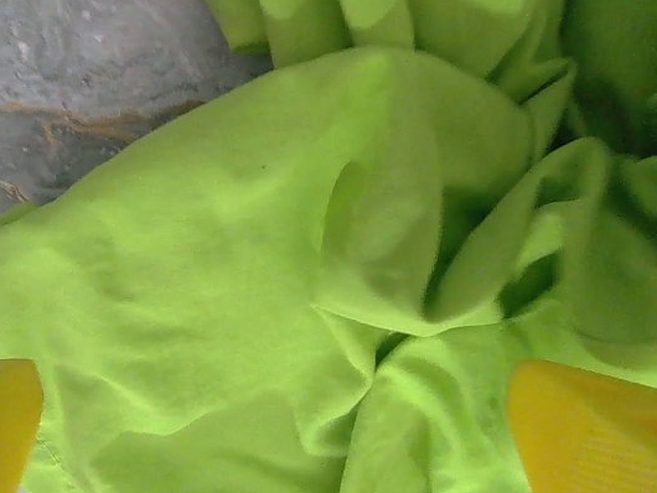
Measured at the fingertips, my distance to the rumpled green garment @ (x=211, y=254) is 5.4 centimeters.
